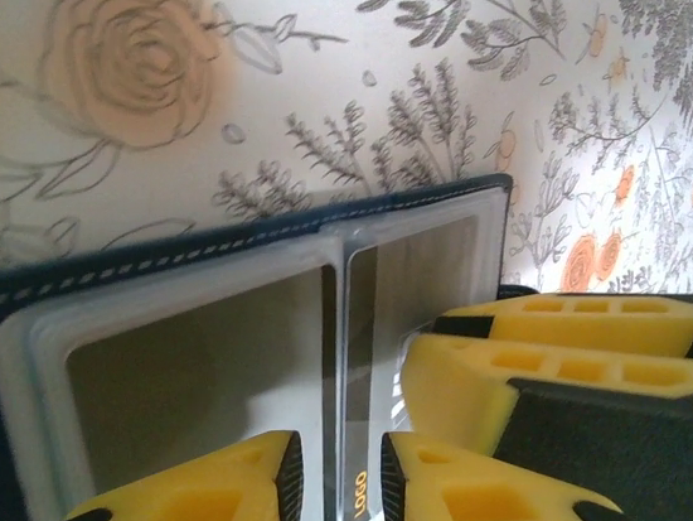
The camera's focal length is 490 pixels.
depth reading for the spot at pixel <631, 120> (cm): 23.8
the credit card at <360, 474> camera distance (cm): 14.2
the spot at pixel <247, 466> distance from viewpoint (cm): 7.4
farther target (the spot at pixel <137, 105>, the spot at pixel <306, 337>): spot at pixel <306, 337>
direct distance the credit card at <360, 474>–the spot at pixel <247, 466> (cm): 7.7
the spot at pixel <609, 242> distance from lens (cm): 26.2
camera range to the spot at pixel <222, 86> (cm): 8.8
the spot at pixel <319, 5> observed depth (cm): 9.8
